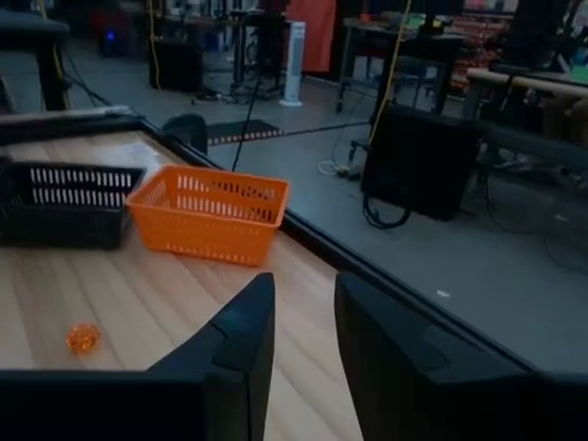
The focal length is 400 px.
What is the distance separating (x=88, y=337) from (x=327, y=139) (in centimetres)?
367.2

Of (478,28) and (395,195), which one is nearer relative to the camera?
(395,195)

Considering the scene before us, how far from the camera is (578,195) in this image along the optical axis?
9.459 ft

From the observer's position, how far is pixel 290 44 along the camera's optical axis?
4221 millimetres

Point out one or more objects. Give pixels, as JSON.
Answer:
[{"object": "orange tray", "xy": [208, 213]}]

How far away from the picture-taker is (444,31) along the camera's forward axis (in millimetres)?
2918

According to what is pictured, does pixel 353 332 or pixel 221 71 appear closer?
pixel 353 332

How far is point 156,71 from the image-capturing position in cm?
442.3

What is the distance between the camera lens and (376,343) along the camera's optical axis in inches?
3.02

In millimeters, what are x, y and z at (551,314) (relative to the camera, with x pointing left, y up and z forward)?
(-1133, -414, 1824)

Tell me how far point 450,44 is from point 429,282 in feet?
5.582

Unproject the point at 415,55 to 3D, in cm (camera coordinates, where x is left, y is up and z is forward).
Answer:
(-82.7, 112.7, 278.7)

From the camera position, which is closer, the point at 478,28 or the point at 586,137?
the point at 586,137

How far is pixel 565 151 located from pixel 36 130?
8.745 feet

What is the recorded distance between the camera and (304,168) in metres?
3.107

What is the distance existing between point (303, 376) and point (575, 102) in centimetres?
289.7

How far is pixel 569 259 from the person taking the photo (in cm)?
230.4

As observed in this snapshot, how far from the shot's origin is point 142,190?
402 mm
